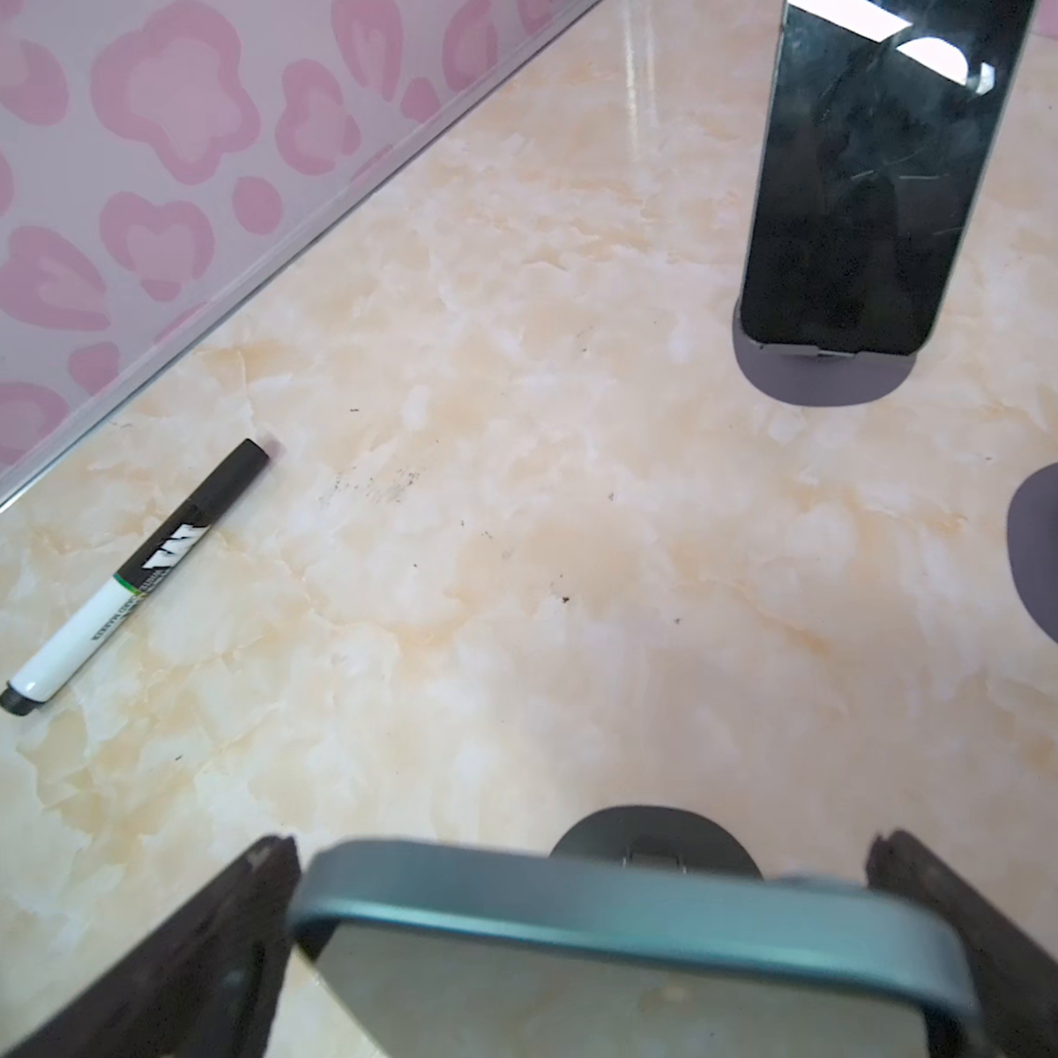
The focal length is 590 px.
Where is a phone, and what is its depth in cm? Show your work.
Position in the image: (892, 78)
Edges: (764, 151), (978, 185)
Span in the image = √((978 − 764)² + (185 − 151)²) = 217 px
True span ≈ 7.0 cm
Distance = focal length × true span / span in the image = 590 × 7.0 / 217 = 19.0 cm
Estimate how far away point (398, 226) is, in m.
0.36
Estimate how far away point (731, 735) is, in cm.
21.9
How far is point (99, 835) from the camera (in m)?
0.24
